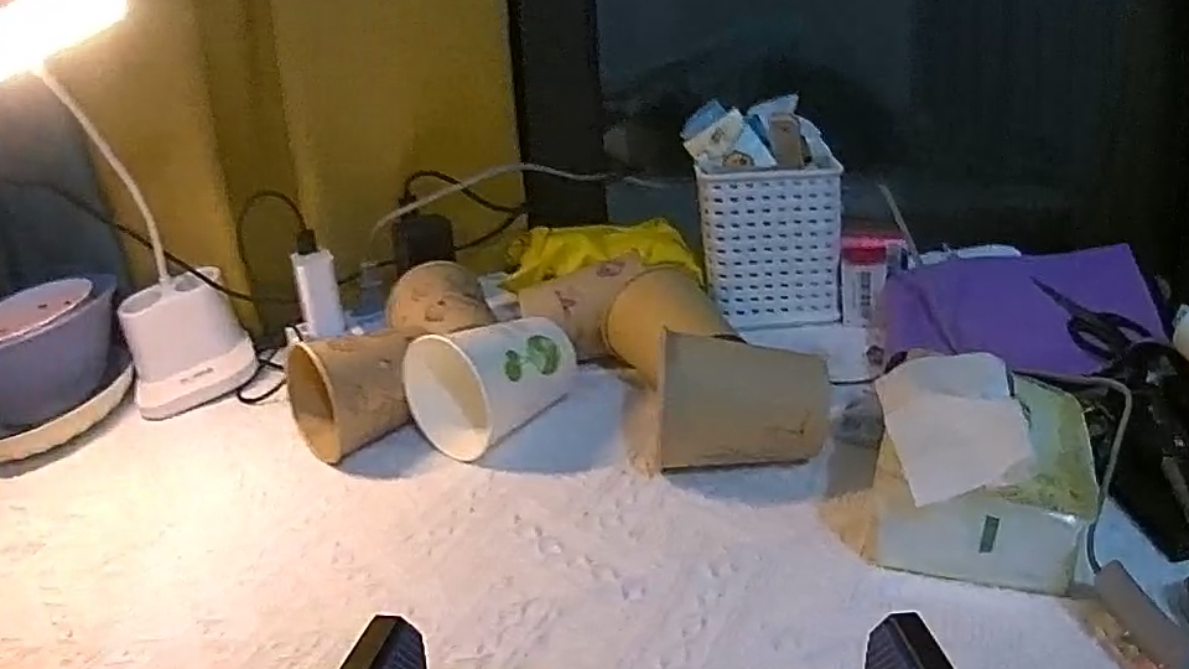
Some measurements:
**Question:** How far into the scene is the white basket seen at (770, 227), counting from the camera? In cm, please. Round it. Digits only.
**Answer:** 52

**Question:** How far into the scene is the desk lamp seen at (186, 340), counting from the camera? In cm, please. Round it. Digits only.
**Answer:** 51

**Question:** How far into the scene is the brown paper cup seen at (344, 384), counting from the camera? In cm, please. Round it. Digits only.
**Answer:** 40

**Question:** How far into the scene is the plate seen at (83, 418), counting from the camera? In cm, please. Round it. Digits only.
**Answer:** 44

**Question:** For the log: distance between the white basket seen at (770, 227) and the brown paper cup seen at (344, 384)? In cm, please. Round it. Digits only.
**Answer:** 30

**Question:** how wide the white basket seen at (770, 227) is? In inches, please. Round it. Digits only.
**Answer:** 4

